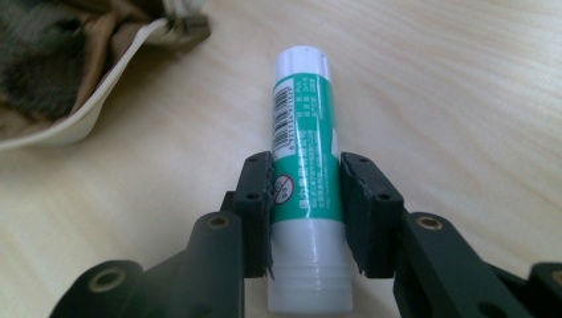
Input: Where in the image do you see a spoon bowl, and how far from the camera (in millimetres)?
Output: I'd need a view that shows the spoon bowl, and this one doesn't.
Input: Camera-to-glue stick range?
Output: Roughly 97 millimetres.
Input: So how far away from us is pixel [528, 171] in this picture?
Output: Roughly 118 millimetres from the viewpoint.
